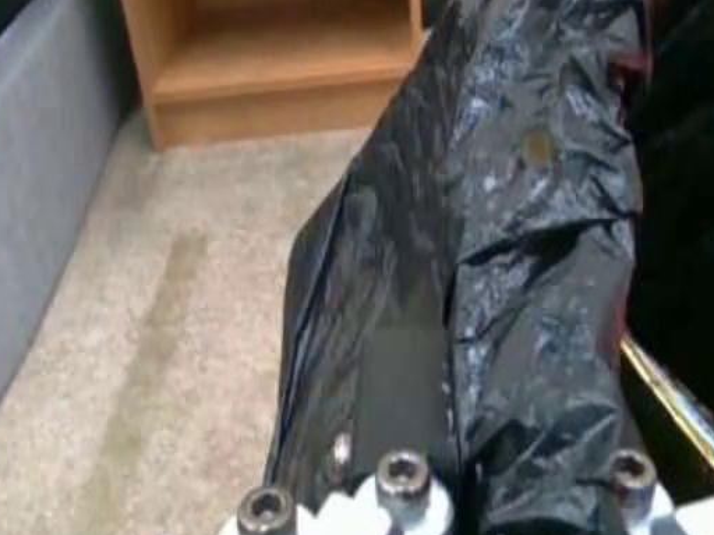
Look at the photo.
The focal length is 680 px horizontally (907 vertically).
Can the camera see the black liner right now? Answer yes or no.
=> Yes
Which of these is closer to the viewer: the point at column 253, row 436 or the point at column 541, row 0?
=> The point at column 541, row 0
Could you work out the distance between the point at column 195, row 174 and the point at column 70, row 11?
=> Approx. 21.9 cm
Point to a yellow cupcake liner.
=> The camera can't see the yellow cupcake liner from here.
